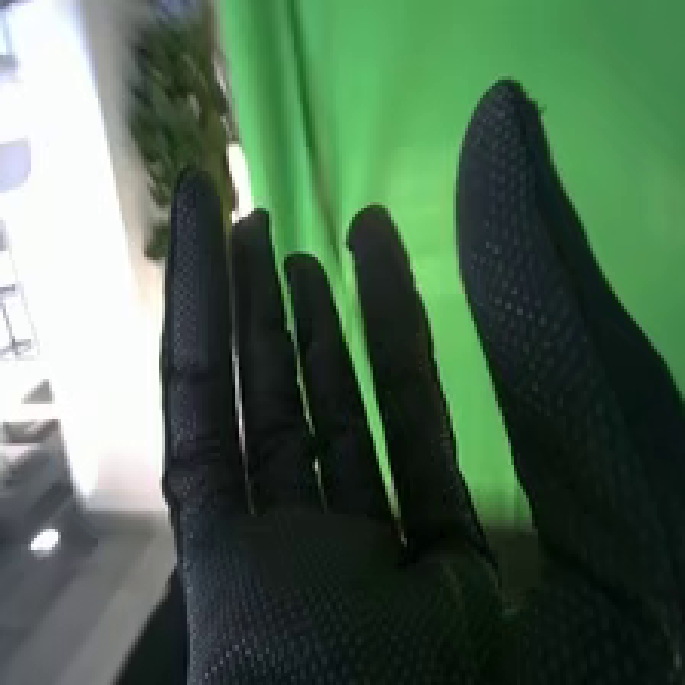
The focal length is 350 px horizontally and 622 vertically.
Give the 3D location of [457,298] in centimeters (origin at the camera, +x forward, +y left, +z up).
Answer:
(122.4, -39.4, 8.4)

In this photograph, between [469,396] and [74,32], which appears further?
[74,32]

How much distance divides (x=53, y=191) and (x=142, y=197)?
0.594 metres

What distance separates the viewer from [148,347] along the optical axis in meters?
2.646

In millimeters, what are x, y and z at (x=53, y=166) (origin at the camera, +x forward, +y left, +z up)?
(2451, 2093, 699)

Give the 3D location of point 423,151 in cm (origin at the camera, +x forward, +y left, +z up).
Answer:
(114.5, -25.8, 35.3)

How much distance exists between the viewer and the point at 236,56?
1174 mm

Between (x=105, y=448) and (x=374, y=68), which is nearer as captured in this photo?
(x=374, y=68)

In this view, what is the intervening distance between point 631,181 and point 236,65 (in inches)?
50.25

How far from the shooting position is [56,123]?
2382 millimetres

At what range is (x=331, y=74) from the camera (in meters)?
1.147

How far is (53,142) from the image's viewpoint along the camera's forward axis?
7.918ft

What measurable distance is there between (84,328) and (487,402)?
295.0 centimetres

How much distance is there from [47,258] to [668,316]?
3665 mm

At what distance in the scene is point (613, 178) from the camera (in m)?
1.049

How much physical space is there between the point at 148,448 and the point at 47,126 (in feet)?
4.843

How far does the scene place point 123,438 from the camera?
283.2 centimetres

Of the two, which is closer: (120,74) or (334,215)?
(334,215)

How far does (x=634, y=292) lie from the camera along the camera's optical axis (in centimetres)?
110.6

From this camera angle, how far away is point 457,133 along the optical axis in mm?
1113

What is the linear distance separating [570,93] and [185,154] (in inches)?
96.33
